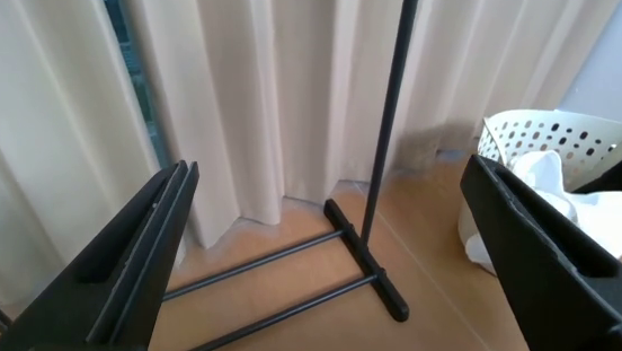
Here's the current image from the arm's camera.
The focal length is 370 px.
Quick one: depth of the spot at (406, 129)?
The camera is 116.3 cm from the spot at (406, 129).
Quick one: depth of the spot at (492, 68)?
The camera is 112.8 cm from the spot at (492, 68).
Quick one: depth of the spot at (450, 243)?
The camera is 107.5 cm from the spot at (450, 243).
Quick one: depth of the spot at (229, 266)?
The camera is 99.7 cm from the spot at (229, 266).
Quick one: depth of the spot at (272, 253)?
The camera is 102.9 cm from the spot at (272, 253).
